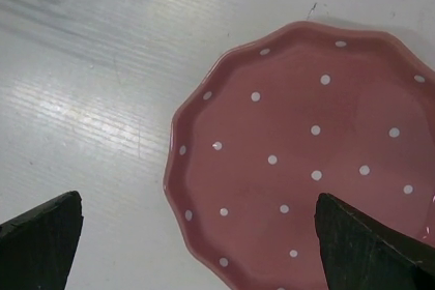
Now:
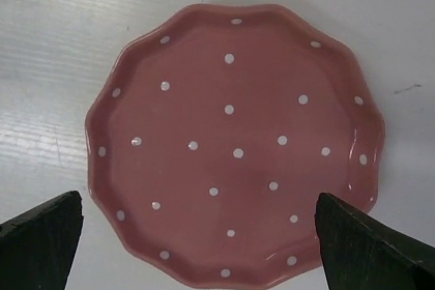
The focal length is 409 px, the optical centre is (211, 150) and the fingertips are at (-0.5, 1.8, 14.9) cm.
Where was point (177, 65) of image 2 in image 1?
[272, 78]
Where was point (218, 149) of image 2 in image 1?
[296, 168]
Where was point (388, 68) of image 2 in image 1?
out of view
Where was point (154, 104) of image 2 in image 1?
[242, 112]
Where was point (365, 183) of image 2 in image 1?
out of view
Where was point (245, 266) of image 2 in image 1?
out of view
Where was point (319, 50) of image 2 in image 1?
[422, 85]
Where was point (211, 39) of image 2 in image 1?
[311, 58]
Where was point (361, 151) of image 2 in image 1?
out of view
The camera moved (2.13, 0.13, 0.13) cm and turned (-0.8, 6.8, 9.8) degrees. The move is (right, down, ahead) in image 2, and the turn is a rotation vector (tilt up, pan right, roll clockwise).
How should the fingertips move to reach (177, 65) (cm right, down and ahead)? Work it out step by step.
In image 1: (272, 78)
Lens distortion: small
Corrected for the turn = (272, 78) rotated by (0.8, -6.8, -9.8) degrees = (210, 68)
Parallax in x = 210 - 177 = 33 px
Pixels from centre = 210 - 211 = -1 px
Depth = (focal length * move right - pixels from centre * move ahead) / parallax = (409 * 2.13 - (-1) * 0.13) / 33 = (871.17 - (-0.13)) / 33 = 871.3 / 33 = 26.4 cm
Right of the camera = (x - centre x) * depth / focal length = (177 - 211) * 26.4 / 409 = -2.2 cm
Down from the camera = (y - centre y) * depth / focal length = (65 - 150) * 26.4 / 409 = -5.5 cm
Offset = (right, down, depth) - fingertips = (-2.2, -5.5, 26.4) - (-0.5, 1.8, 14.9) = (-1.7, -7.3, 11.5) cm
Between the fingers? no
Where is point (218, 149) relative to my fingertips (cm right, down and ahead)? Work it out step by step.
In image 1: (296, 168)
Lens distortion: small
Corrected for the turn = (296, 168) rotated by (0.8, -6.8, -9.8) degrees = (248, 152)
Parallax in x = 248 - 218 = 30 px
Pixels from centre = 248 - 211 = 37 px
Depth = (focal length * move right - pixels from centre * move ahead) / parallax = (409 * 2.13 - 37 * 0.13) / 30 = (871.17 - 4.81) / 30 = 866.36 / 30 = 28.9 cm
Right of the camera = (x - centre x) * depth / focal length = (218 - 211) * 28.9 / 409 = 0.5 cm
Down from the camera = (y - centre y) * depth / focal length = (149 - 150) * 28.9 / 409 = -0.1 cm
Offset = (right, down, depth) - fingertips = (0.5, -0.1, 28.9) - (-0.5, 1.8, 14.9) = (1.0, -1.9, 14.0) cm
Between the fingers? no
